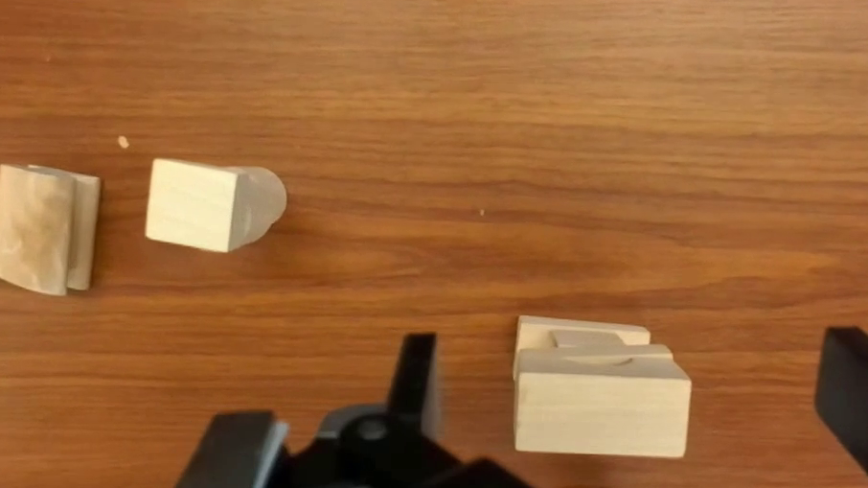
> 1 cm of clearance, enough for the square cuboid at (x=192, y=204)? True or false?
False
